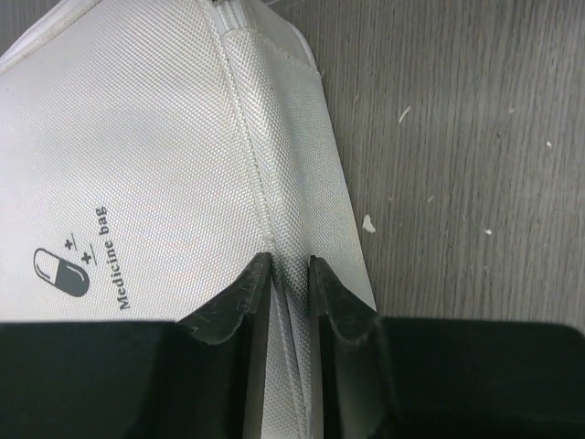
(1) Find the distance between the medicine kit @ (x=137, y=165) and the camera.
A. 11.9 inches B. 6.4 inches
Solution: B. 6.4 inches
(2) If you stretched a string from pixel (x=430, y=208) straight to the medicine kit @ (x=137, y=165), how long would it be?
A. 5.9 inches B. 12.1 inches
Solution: A. 5.9 inches
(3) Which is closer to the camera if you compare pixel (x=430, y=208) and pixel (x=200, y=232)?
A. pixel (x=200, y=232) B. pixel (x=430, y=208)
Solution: A. pixel (x=200, y=232)
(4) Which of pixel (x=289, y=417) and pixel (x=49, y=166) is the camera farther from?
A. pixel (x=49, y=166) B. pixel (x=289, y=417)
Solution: A. pixel (x=49, y=166)
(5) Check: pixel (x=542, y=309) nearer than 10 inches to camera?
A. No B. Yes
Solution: B. Yes
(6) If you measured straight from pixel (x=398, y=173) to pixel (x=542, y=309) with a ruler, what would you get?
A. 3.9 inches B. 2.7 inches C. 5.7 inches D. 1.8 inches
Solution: A. 3.9 inches
